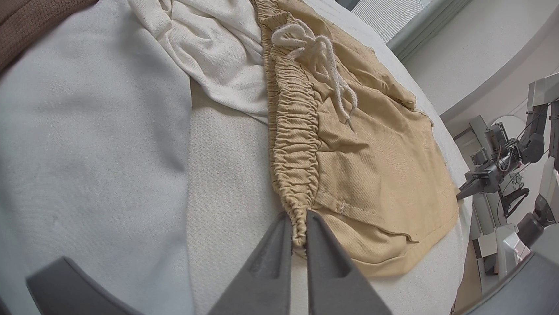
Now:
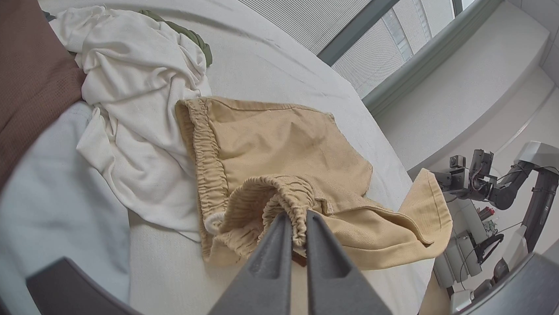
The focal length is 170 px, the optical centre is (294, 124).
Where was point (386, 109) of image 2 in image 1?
[409, 56]
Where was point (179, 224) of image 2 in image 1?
[251, 107]
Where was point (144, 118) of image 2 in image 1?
out of view
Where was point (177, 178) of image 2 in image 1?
[243, 62]
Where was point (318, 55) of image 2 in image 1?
[336, 0]
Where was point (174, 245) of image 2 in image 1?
[248, 131]
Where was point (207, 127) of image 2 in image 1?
[270, 12]
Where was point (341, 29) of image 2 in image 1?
out of view
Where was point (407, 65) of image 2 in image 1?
[426, 11]
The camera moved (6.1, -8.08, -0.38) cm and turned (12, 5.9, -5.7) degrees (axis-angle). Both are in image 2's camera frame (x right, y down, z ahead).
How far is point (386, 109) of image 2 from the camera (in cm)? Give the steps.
In image 1: (409, 56)
Lens distortion: too large to triangulate
Depth ~ 191.1 cm
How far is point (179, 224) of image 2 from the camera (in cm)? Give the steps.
In image 1: (251, 107)
Lens distortion: too large to triangulate
Depth ~ 11.9 cm
